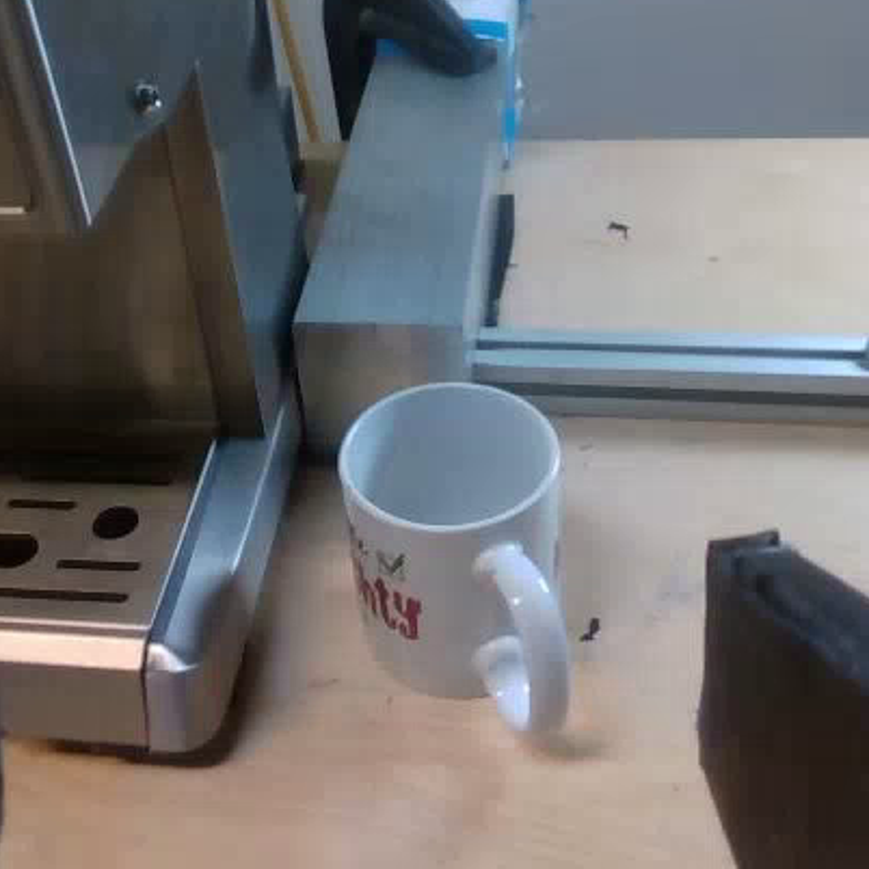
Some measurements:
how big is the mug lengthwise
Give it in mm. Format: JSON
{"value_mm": 121}
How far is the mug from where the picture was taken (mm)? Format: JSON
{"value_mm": 534}
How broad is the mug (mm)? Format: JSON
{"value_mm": 76}
